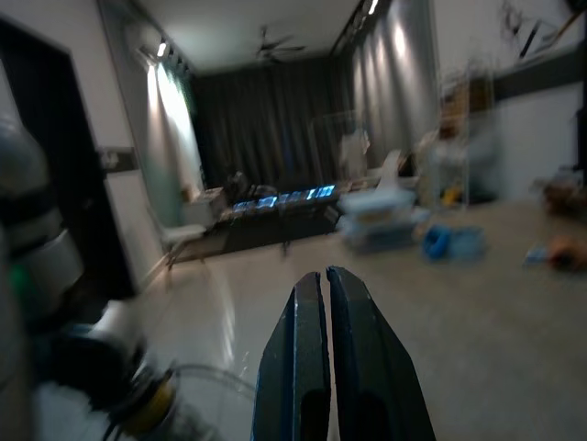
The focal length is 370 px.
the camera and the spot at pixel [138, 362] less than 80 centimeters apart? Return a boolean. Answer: true
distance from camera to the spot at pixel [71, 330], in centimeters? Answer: about 32.4 centimeters
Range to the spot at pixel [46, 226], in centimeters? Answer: about 31.8 centimeters
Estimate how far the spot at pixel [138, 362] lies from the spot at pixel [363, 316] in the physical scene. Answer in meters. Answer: about 0.346 meters
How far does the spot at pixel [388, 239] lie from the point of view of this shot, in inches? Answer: about 36.1 inches
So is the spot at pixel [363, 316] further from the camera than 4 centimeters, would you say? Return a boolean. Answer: true
